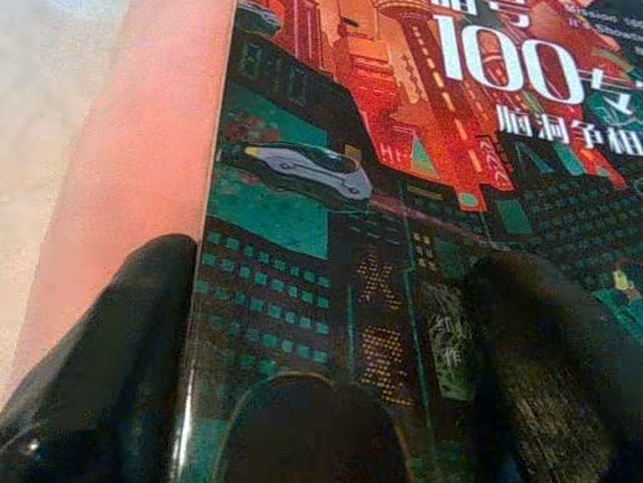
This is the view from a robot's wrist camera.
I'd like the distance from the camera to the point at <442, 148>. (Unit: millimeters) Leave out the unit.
123
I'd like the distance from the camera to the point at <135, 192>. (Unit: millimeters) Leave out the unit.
117
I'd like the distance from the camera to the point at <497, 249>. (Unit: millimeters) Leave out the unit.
111
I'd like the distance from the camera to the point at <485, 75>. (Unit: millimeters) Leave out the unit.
139
